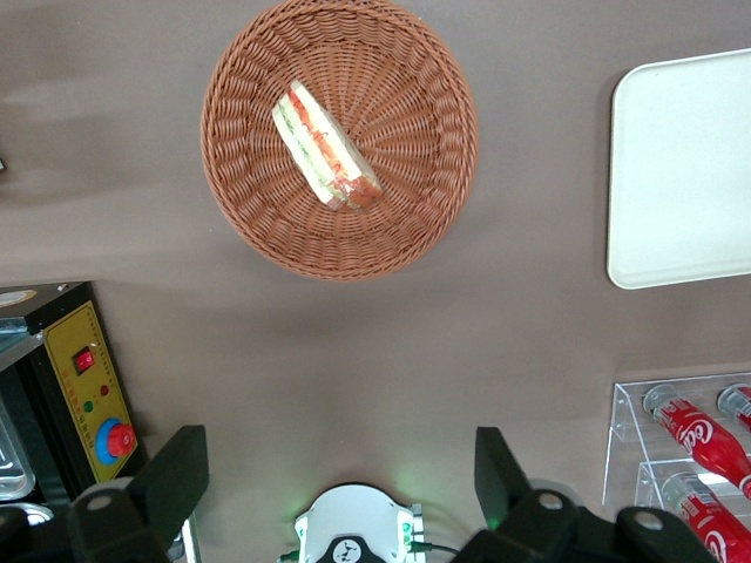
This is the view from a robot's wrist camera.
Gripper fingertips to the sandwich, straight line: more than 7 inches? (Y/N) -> Y
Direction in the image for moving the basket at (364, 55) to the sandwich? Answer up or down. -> down
